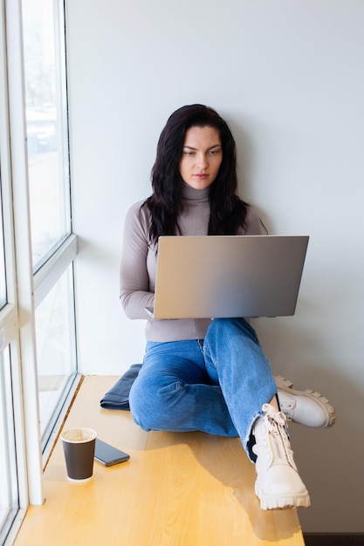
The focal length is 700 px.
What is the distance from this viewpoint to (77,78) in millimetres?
2158

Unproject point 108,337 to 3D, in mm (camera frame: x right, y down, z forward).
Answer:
(-248, 220, 2373)

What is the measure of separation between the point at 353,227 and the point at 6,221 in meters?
1.21

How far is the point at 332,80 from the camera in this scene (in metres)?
2.16

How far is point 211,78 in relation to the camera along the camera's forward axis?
215 cm

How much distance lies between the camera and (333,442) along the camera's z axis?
8.00ft

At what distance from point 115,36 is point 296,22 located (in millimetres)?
549

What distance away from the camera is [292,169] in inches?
87.7

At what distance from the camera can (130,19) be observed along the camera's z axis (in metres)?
2.12

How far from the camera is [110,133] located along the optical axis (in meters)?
2.20

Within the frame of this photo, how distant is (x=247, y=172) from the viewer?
2230 mm

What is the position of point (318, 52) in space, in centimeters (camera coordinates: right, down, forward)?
(42, -67, 214)

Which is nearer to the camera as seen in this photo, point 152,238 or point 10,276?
point 10,276

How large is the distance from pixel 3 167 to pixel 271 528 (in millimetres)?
998

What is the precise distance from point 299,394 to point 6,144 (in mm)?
1159

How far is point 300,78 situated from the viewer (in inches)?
85.0

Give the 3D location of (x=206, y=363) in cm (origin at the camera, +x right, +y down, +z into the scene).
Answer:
(7, 27, 208)

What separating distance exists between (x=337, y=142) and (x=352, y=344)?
67cm

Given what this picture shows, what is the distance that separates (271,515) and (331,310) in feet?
2.83

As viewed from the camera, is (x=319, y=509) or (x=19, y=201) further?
(x=319, y=509)

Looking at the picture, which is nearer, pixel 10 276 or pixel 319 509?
pixel 10 276
